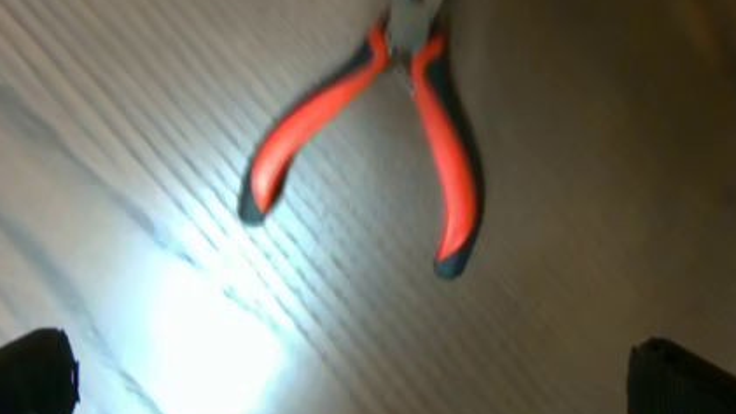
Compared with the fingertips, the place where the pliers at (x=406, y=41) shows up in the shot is higher.
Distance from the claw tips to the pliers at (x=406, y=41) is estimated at 5 inches.
